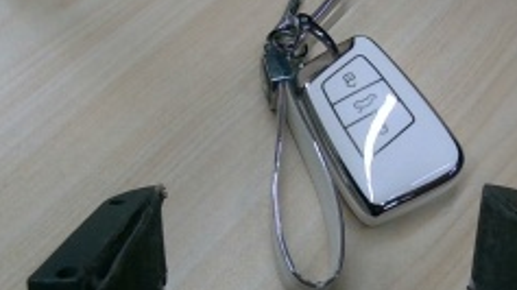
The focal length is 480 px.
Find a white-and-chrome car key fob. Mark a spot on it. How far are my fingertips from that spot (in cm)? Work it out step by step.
Where the fingertips would meet: pixel (324, 212), depth ≈ 11.4 cm
White-and-chrome car key fob: pixel (391, 149), depth ≈ 15.1 cm
Forward = object depth - fingertip depth = 15.1 - 11.4 = 3.7 cm
Right of the fingertips ≈ 2.5 cm
Down from the fingertips ≈ -1.8 cm
Straight-line distance = √(forward² + right² + down²) = √(3.7² + 2.5² + (-1.8)²) = 4.8 cm
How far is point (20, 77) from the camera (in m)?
0.194
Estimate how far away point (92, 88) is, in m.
0.189
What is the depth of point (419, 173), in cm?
14.8
